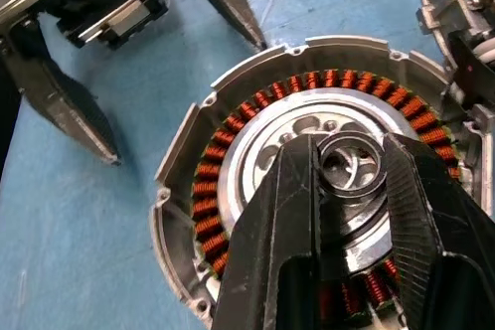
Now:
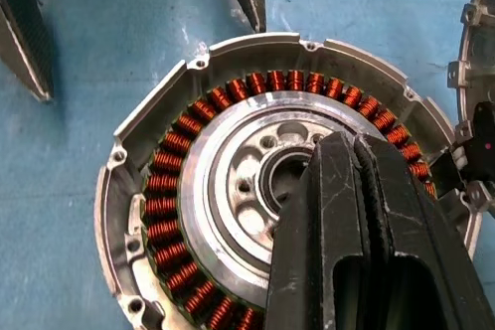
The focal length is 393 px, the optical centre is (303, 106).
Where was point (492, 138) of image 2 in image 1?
[470, 60]
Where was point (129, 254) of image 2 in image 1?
[200, 275]
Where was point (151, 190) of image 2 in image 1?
[198, 214]
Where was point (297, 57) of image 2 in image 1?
[291, 64]
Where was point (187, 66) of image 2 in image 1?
[199, 106]
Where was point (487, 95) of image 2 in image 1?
[453, 25]
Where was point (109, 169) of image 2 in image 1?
[158, 207]
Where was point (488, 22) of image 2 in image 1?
out of view
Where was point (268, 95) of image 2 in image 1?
[273, 105]
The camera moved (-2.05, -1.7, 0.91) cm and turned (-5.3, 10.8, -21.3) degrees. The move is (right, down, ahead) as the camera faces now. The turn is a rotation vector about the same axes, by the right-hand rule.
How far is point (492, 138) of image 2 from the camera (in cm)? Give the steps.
Same point in image 1: (470, 60)
Lens distortion: small
Corrected for the turn = (470, 60) rotated by (5.3, -10.8, 21.3) degrees = (402, 75)
Shift in x = 402 - 492 = -90 px
Pixels from centre = 402 - 303 = 99 px
Depth = (focal length * move right - pixels from centre * move ahead) / shift = (393 * (-2.05) - 99 * 0.91) / (-90) = (-805.65 - 90.09) / (-90) = -895.74 / (-90) = 10.0 cm
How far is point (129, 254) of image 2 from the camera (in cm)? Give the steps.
Same point in image 1: (200, 275)
Lens distortion: small
Corrected for the turn = (200, 275) rotated by (5.3, -10.8, 21.3) degrees = (69, 182)
Shift in y = 182 - 254 = -72 px
Pixels from centre = 182 - 106 = 76 px
Depth = (focal length * move down - pixels from centre * move ahead) / shift = (393 * (-1.7) - 76 * 0.91) / (-72) = (-668.1 - 69.16) / (-72) = -737.26 / (-72) = 10.2 cm
